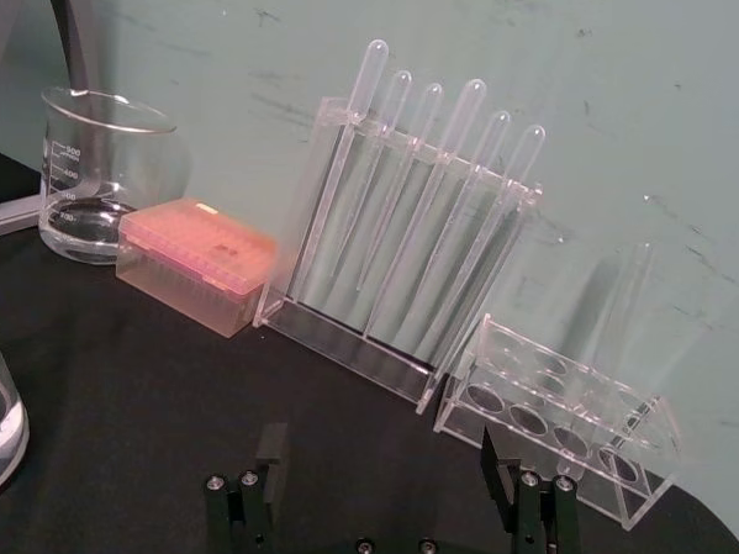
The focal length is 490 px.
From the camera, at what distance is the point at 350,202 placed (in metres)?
0.41

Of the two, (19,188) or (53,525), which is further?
(19,188)

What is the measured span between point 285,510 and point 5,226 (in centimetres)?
31.6

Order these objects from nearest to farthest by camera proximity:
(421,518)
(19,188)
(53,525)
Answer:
1. (53,525)
2. (421,518)
3. (19,188)

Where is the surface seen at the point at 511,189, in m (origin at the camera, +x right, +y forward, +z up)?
(0.098, 0.339, 0.061)

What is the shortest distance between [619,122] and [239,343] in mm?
317

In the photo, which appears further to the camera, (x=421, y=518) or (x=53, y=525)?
(x=421, y=518)

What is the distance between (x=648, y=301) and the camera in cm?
37.1

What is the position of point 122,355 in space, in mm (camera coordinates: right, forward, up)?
(-164, 318, -52)

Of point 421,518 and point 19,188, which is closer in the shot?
point 421,518

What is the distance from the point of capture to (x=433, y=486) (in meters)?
0.32

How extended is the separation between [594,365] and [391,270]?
183mm

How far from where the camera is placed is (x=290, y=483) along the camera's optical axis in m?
0.28

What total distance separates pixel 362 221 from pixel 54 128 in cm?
23.7

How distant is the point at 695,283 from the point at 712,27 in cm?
17.0

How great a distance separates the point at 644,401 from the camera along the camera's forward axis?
0.39 m

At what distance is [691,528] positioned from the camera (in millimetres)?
367

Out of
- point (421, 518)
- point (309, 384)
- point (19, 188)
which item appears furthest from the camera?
point (19, 188)

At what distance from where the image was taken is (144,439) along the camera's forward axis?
270mm

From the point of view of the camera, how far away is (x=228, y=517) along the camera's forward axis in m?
0.13

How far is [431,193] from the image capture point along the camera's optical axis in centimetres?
38.7

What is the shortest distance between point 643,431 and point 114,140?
0.47 metres

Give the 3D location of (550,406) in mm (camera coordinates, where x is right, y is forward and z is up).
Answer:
(143, 381, -102)
